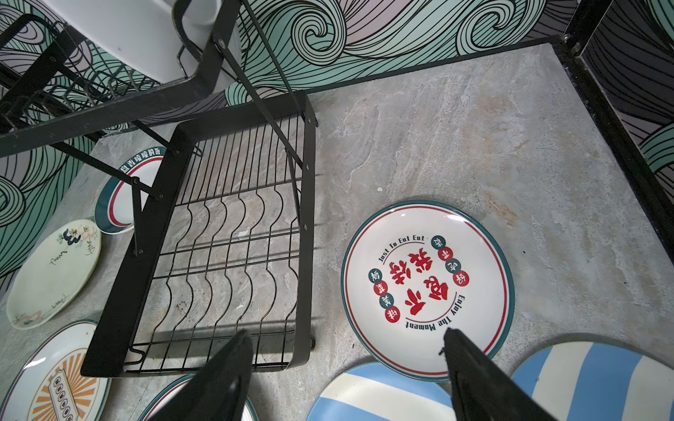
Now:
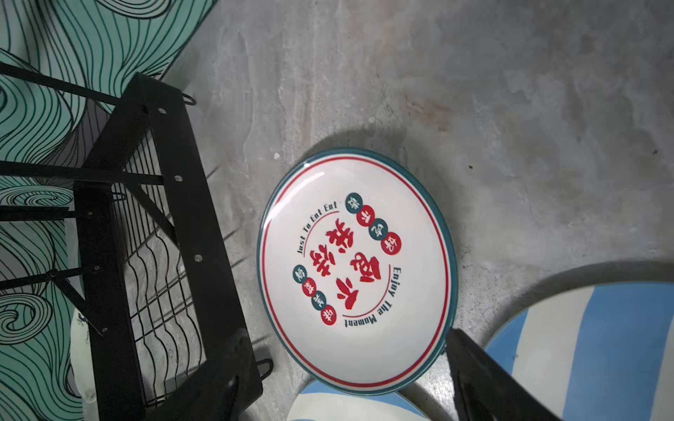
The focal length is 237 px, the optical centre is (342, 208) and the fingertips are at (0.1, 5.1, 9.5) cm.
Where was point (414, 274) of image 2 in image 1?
[476, 304]
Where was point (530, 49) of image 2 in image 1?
[567, 206]
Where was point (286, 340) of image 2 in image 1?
[354, 322]
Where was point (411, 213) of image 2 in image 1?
[483, 263]
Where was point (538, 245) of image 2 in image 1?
[559, 311]
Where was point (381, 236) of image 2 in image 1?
[454, 271]
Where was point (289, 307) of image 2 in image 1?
[358, 298]
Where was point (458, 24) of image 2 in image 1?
[529, 176]
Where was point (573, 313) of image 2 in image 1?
[578, 357]
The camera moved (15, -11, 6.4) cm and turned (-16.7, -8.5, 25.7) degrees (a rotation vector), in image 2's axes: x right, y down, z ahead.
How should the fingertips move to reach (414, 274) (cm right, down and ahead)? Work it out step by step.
In image 1: (476, 304)
Lens distortion: small
With the camera's turn undone = (476, 304) rotated by (16.7, 8.5, -25.7) degrees = (536, 160)
Disparity in x = 536 - 414 = 122 px
Pixels from centre = 536 - 342 = 194 px
Depth = (focal length * move right - pixels from centre * move ahead) / disparity = (237 * 15 - 194 * 6.4) / 122 = (3555 - 1241.6) / 122 = 2313.4 / 122 = 19.0 cm
Right of the camera ~ 5.7 cm
Down from the camera ~ 4.9 cm
From the fingertips = (right, down, depth) - fingertips = (5.7, 4.9, 19.0) - (0.1, 5.1, 9.5) = (5.6, -0.2, 9.5) cm
Between the fingers? no
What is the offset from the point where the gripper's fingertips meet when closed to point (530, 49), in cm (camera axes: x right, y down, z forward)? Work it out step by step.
In image 1: (567, 206)
Lens distortion: small
With the camera's turn undone = (567, 206) rotated by (16.7, 8.5, -25.7) degrees = (632, -13)
Disparity in x = 632 - 530 = 102 px
Pixels from centre = 632 - 342 = 290 px
Depth = (focal length * move right - pixels from centre * move ahead) / disparity = (237 * 15 - 290 * 6.4) / 102 = (3555 - 1856) / 102 = 1699 / 102 = 16.7 cm
Right of the camera ~ 13.2 cm
Down from the camera ~ -10.5 cm
From the fingertips = (right, down, depth) - fingertips = (13.2, -10.5, 16.7) - (0.1, 5.1, 9.5) = (13.1, -15.6, 7.2) cm
Between the fingers? no
